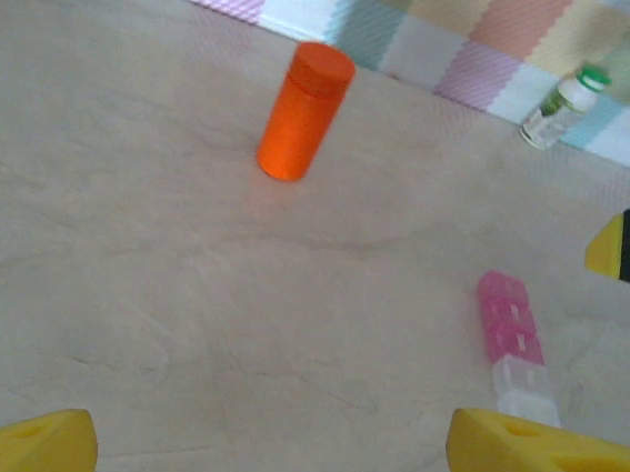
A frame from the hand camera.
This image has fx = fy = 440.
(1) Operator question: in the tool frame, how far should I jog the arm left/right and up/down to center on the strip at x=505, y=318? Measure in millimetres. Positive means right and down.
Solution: [194, 121]
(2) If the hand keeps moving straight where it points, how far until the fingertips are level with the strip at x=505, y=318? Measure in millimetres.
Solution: 233
